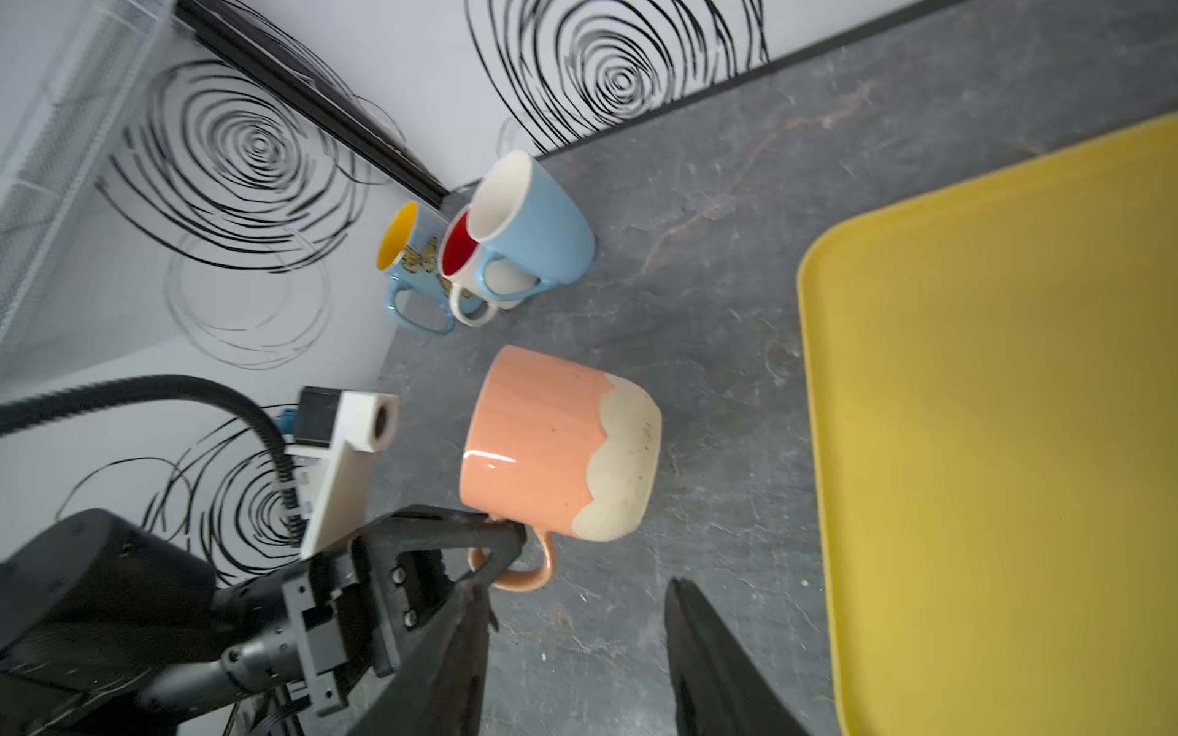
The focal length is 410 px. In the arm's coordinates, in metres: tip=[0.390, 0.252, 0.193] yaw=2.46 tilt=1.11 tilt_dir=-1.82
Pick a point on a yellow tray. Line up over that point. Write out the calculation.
Yellow tray: at (991, 300)
Spot straight below the gripper: (791, 597)
Offset right in the image ≈ 0.122 m
Offset up in the image ≈ 0.120 m
Image right, in the arm's axes = (cos(yaw), sin(yaw)) = (cos(2.46), sin(2.46)) = (-0.777, 0.630)
Image up, in the arm's axes = (-sin(yaw), cos(yaw)) = (-0.630, -0.777)
Move = offset right · image right + offset up · image up = 0.122 · (-0.777, 0.630) + 0.120 · (-0.630, -0.777) = (-0.170, -0.016) m
New position = tip + move = (0.390, 0.252) + (-0.170, -0.016) = (0.220, 0.236) m
Length of the move = √((-0.170)² + (-0.016)²) = 0.171 m
Lined up before moving (within 0.02 m)? 0.171 ≥ 0.02, so no
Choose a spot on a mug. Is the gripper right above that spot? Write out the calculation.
Mug: at (566, 427)
Spot straight below the gripper: (791, 597)
Offset right in the image ≈ -0.052 m
Offset up in the image ≈ 0.067 m
Image right, in the arm's axes = (cos(yaw), sin(yaw)) = (cos(2.46), sin(2.46)) = (-0.777, 0.630)
Image up, in the arm's axes = (-sin(yaw), cos(yaw)) = (-0.630, -0.777)
Move = offset right · image right + offset up · image up = -0.052 · (-0.777, 0.630) + 0.067 · (-0.630, -0.777) = (-0.002, -0.085) m
New position = tip + move = (0.390, 0.252) + (-0.002, -0.085) = (0.388, 0.167) m
Length of the move = √((-0.002)² + (-0.085)²) = 0.085 m
Lined up (within 0.02 m)? 0.085 ≥ 0.02, so no
